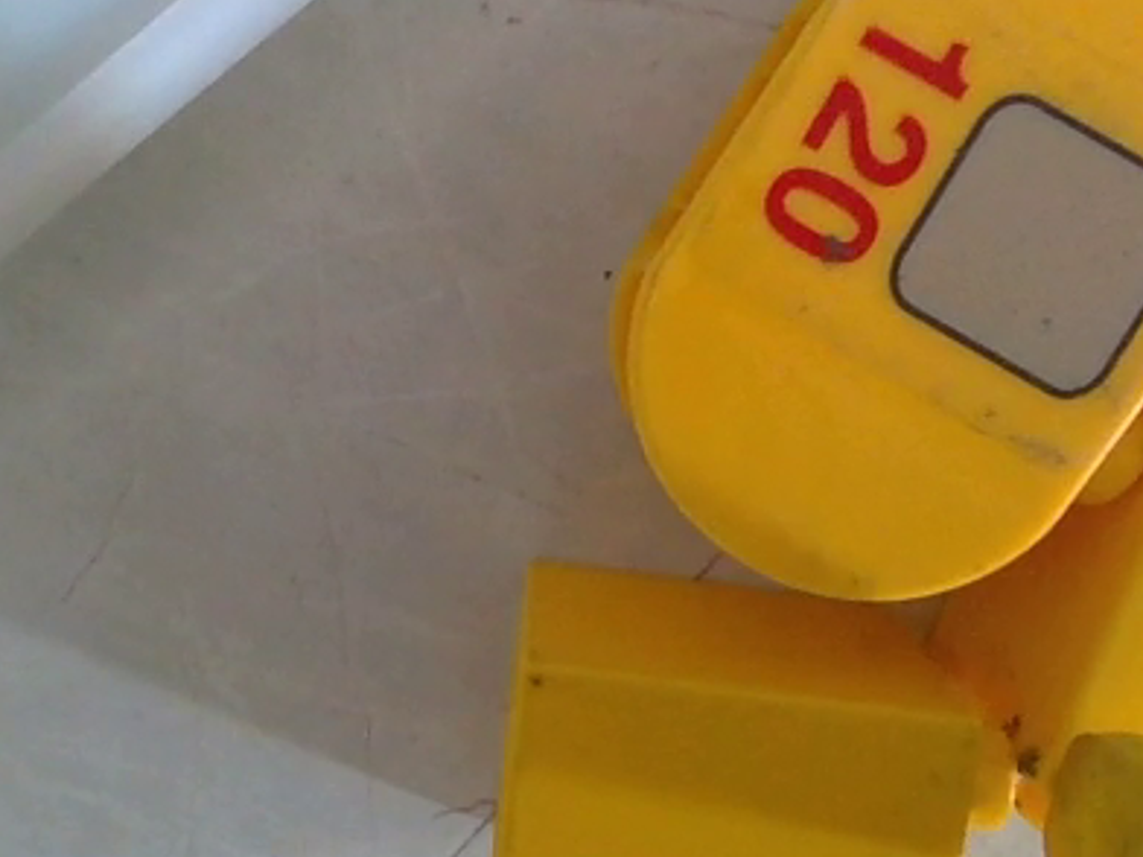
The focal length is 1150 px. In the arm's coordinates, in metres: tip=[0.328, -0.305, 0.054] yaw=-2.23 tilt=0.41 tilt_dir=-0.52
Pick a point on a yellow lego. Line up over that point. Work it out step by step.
Yellow lego: at (750, 779)
Going straight down, the gripper lands at: (476, 781)
Offset right in the image: about 0.023 m
Offset up in the image: about 0.001 m
Image right, in the arm's axes = (cos(yaw), sin(yaw)) = (cos(-2.23), sin(-2.23)) = (-0.612, -0.790)
Image up, in the arm's axes = (-sin(yaw), cos(yaw)) = (0.790, -0.612)
Move = offset right * image right + offset up * image up = 0.023 * (-0.612, -0.790) + 0.001 * (0.790, -0.612) = (-0.013, -0.019) m
Target = tip + move = (0.328, -0.305) + (-0.013, -0.019) = (0.315, -0.324) m
Length of the move = sqrt((-0.013)^2 + (-0.019)^2) = 0.023 m
Lined up already (within 0.02 m)? 0.023 >= 0.02, so no
